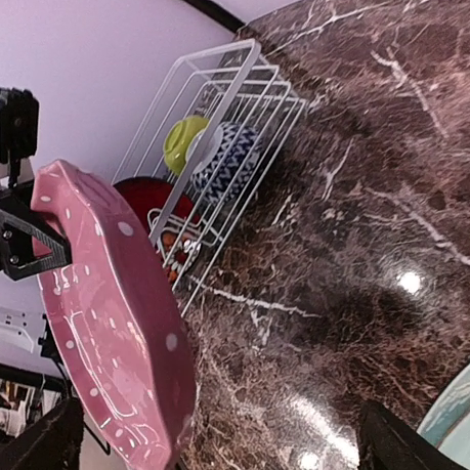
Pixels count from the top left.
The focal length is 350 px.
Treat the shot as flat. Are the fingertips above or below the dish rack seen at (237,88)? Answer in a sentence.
In the shot, the fingertips are below the dish rack seen at (237,88).

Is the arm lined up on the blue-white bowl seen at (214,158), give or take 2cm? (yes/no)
Yes.

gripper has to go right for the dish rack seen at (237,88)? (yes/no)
Yes.

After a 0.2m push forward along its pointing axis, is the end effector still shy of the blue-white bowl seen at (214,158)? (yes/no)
Yes.

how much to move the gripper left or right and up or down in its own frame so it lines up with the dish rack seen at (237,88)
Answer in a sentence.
To center the dish rack seen at (237,88) on the tool axis, the gripper moves 1.5cm to the right and 8.8cm up.

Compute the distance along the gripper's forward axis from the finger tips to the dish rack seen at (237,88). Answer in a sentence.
In the pointing direction, the distance still to close between the jaws and the dish rack seen at (237,88) is 29.6cm.

